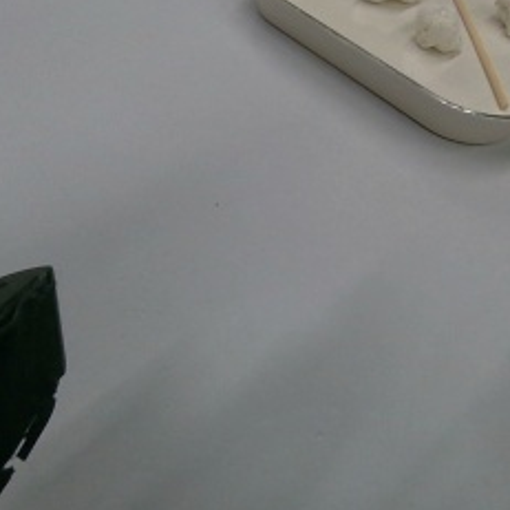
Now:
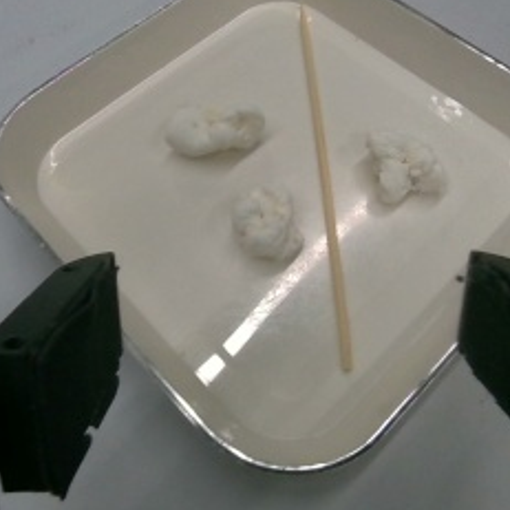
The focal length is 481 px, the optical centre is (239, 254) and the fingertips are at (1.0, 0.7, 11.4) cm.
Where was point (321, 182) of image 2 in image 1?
[464, 22]
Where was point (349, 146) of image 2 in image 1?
[479, 10]
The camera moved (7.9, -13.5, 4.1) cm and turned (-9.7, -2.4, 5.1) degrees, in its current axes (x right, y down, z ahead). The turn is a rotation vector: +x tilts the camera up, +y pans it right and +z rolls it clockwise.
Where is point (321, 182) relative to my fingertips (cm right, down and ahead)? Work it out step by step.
Match in image 1: (464, 22)
Lens distortion: small
Corrected for the turn = (464, 22) rotated by (9.7, 2.4, -5.1) degrees = (487, -119)
Disparity in y = -119 - 182 = -301 px
Pixels from centre = -119 - 254 = -373 px
Depth = (focal length * move down - pixels from centre * move ahead) / disparity = (481 * (-13.5) - (-373) * 4.1) / (-301) = (-6493.5 - (-1529.3)) / (-301) = -4964.2 / (-301) = 16.5 cm
Right of the camera = (x - centre x) * depth / focal length = (321 - 239) * 16.5 / 481 = 2.8 cm
Down from the camera = (y - centre y) * depth / focal length = (182 - 254) * 16.5 / 481 = -2.5 cm
From the fingertips = (right, down, depth) - fingertips = (2.8, -2.5, 16.5) - (1.0, 0.7, 11.4) = (1.8, -3.2, 5.1) cm
Between the fingers? no
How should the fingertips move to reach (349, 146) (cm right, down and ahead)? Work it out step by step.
Match in image 1: (479, 10)
Lens distortion: small
Corrected for the turn = (479, 10) rotated by (9.7, 2.4, -5.1) degrees = (505, -136)
Disparity in y = -136 - 146 = -282 px
Pixels from centre = -136 - 254 = -390 px
Depth = (focal length * move down - pixels from centre * move ahead) / disparity = (481 * (-13.5) - (-390) * 4.1) / (-282) = (-6493.5 - (-1599)) / (-282) = -4894.5 / (-282) = 17.4 cm
Right of the camera = (x - centre x) * depth / focal length = (349 - 239) * 17.4 / 481 = 4.0 cm
Down from the camera = (y - centre y) * depth / focal length = (146 - 254) * 17.4 / 481 = -3.9 cm
From the fingertips = (right, down, depth) - fingertips = (4.0, -3.9, 17.4) - (1.0, 0.7, 11.4) = (3.0, -4.6, 6.0) cm
Between the fingers? no
